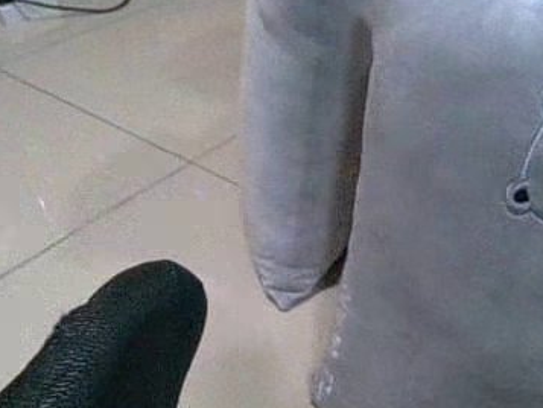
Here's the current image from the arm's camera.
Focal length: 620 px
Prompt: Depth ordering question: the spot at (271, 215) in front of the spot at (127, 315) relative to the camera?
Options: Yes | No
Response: No

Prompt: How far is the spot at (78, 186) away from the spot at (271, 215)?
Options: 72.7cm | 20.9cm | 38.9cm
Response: 38.9cm

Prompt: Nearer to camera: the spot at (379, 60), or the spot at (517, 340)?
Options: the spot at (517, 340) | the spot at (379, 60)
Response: the spot at (517, 340)

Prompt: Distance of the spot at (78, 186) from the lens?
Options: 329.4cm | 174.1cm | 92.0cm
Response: 92.0cm

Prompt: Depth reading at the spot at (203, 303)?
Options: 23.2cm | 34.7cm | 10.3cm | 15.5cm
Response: 10.3cm

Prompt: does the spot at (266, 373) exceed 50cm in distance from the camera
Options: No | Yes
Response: Yes

